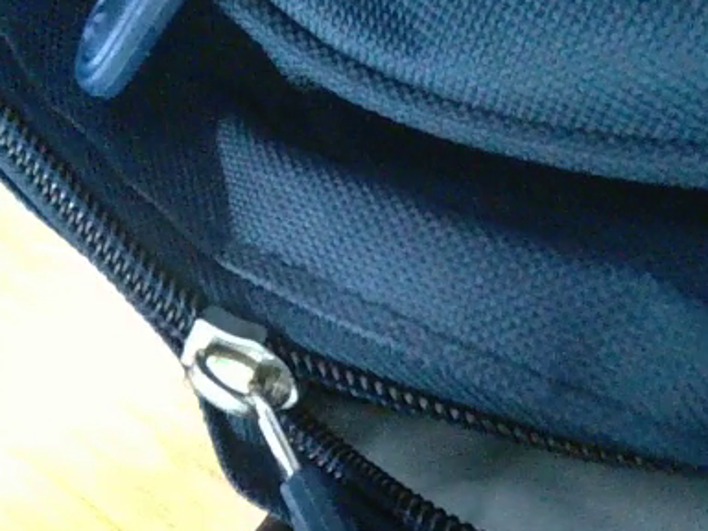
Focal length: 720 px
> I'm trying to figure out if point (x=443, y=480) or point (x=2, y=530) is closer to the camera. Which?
Point (x=443, y=480).
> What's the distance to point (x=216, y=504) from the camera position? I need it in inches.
About 7.0 in.
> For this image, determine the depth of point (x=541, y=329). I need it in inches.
About 3.1 in.
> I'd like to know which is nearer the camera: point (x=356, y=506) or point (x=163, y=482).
Point (x=356, y=506).
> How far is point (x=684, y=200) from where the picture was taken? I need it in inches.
About 3.3 in.
